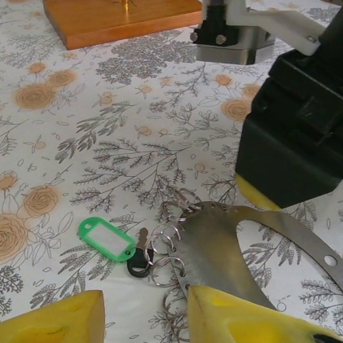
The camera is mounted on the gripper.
Q1. fingertips to the dark key at (140, 261) under 20 cm? Reply YES or NO.
A1. YES

Q2. How far is the green-headed key at (108, 237) displaced sideways from the gripper fingers, in centimeters? Number only. Positive means right.
A2. -2.6

Q3. Along the approach direction, how far is the green-headed key at (108, 237) past the fingertips, in centimeters? Number only.
A3. 12.6

